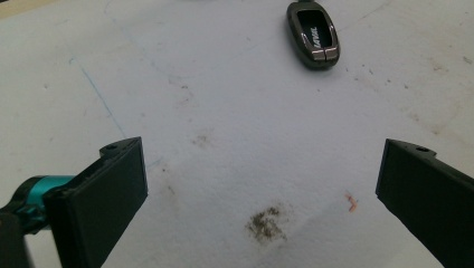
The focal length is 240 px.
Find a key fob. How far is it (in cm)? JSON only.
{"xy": [311, 27], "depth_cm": 22.3}
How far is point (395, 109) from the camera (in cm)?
18.8
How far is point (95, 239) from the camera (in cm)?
6.3
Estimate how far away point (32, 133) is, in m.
0.18
